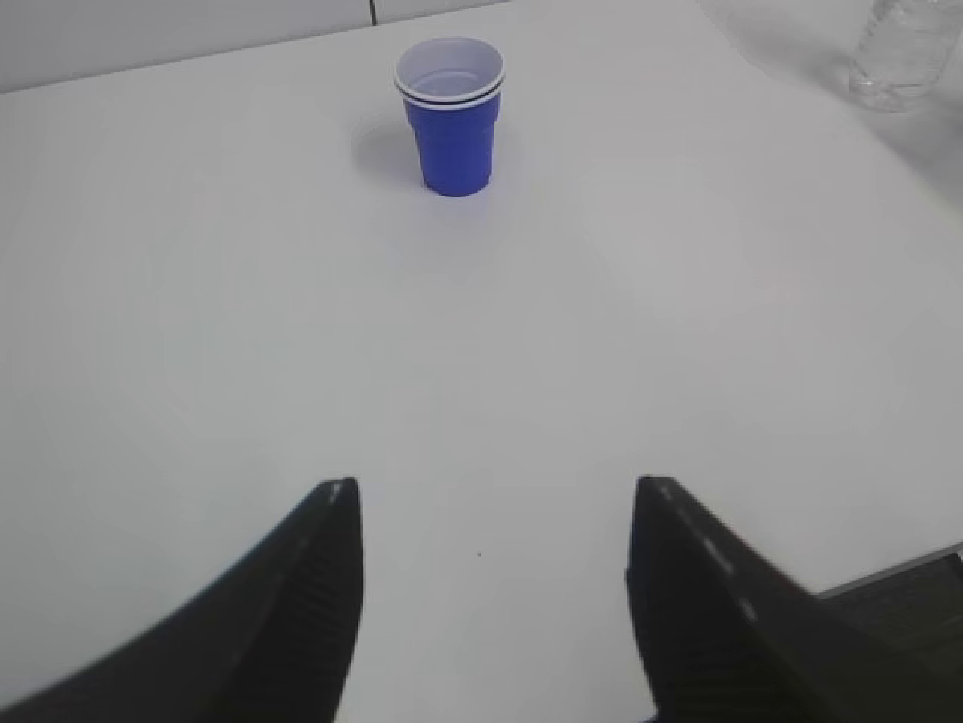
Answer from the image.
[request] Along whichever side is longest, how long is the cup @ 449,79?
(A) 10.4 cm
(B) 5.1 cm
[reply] (A) 10.4 cm
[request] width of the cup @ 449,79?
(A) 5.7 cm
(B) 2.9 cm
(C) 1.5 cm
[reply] (A) 5.7 cm
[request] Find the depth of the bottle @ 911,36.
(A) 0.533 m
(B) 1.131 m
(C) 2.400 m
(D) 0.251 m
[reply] (A) 0.533 m
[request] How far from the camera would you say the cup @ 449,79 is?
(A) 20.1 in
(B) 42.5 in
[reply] (A) 20.1 in
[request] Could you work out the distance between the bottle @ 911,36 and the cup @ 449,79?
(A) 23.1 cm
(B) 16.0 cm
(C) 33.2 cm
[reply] (C) 33.2 cm
